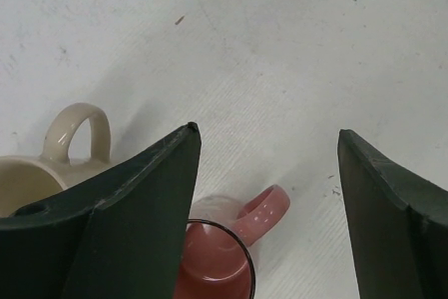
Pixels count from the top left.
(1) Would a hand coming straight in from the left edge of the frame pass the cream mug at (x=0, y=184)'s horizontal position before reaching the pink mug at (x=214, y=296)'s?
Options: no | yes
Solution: yes
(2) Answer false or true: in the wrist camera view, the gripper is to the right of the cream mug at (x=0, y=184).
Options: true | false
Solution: true
